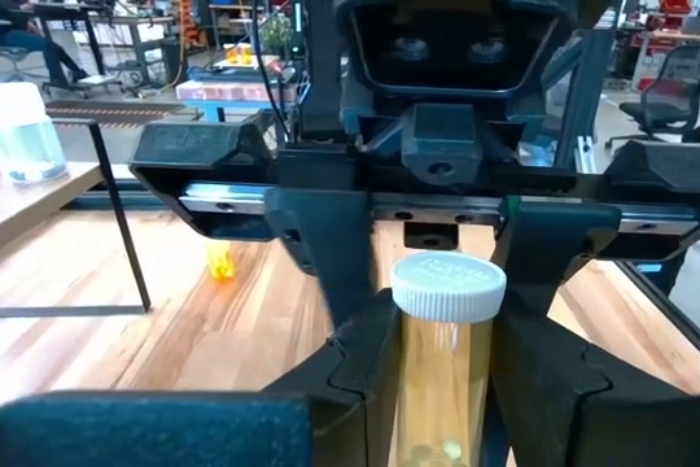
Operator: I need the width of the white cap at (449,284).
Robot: Approximately 0.025 m.
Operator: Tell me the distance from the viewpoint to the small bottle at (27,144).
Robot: About 0.289 m.
